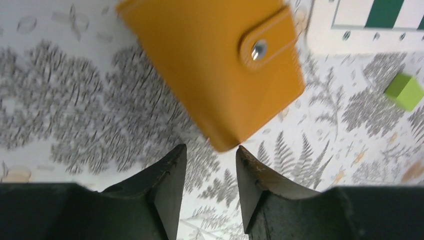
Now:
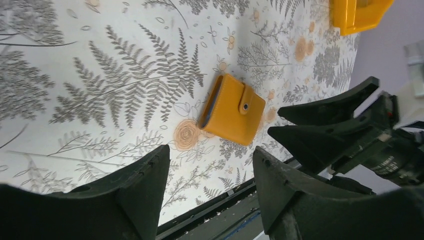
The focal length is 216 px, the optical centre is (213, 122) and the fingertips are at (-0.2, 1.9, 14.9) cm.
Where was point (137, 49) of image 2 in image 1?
[289, 152]
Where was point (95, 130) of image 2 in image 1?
[221, 208]
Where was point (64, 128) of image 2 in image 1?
[203, 202]
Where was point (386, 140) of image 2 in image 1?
out of view
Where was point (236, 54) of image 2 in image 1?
[356, 168]
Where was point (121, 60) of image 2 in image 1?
[273, 159]
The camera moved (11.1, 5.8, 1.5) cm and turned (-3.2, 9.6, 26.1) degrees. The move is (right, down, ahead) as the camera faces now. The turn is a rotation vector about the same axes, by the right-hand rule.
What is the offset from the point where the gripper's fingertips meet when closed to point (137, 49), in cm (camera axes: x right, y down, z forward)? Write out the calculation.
Match in image 1: (289, 152)
Lens distortion: small
With the camera's turn undone = (289, 152) rotated by (3.2, -9.6, -26.1) degrees = (254, 112)
Shift in x = 254 - 137 = 117 px
Pixels from centre = 254 - 213 = 41 px
Depth = (focal length · move right - pixels from centre · move ahead) / shift = (216 · 11.1 - 41 · 1.5) / 117 = (2397.6 - 61.5) / 117 = 2336.1 / 117 = 20.0 cm
Right of the camera = (x - centre x) · depth / focal length = (137 - 213) · 20.0 / 216 = -7.0 cm
Down from the camera = (y - centre y) · depth / focal length = (49 - 122) · 20.0 / 216 = -6.8 cm
From the fingertips = (right, down, depth) - fingertips = (-7.0, -6.8, 20.0) - (-0.2, 1.9, 14.9) = (-6.8, -8.7, 5.1) cm
Between the fingers? no
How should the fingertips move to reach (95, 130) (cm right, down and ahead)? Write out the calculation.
Match in image 1: (221, 208)
Lens distortion: small
With the camera's turn undone = (221, 208) rotated by (3.2, -9.6, -26.1) degrees = (220, 190)
Shift in x = 220 - 95 = 125 px
Pixels from centre = 220 - 213 = 7 px
Depth = (focal length · move right - pixels from centre · move ahead) / shift = (216 · 11.1 - 7 · 1.5) / 125 = (2397.6 - 10.5) / 125 = 2387.1 / 125 = 19.1 cm
Right of the camera = (x - centre x) · depth / focal length = (95 - 213) · 19.1 / 216 = -10.4 cm
Down from the camera = (y - centre y) · depth / focal length = (130 - 122) · 19.1 / 216 = 0.7 cm
From the fingertips = (right, down, depth) - fingertips = (-10.4, 0.7, 19.1) - (-0.2, 1.9, 14.9) = (-10.2, -1.2, 4.2) cm
Between the fingers? no
